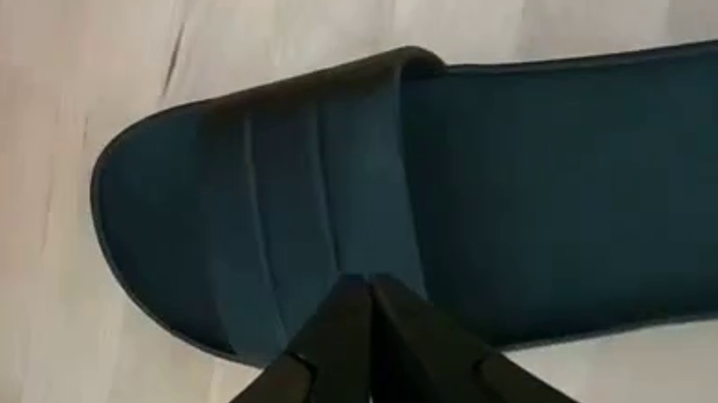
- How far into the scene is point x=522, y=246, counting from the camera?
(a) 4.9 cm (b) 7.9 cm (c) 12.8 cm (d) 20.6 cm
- d
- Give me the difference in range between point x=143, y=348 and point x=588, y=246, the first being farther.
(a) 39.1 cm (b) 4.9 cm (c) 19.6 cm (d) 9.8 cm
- b
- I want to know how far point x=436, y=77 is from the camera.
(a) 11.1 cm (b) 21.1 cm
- b
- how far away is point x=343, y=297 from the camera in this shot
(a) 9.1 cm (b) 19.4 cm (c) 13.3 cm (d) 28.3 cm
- a
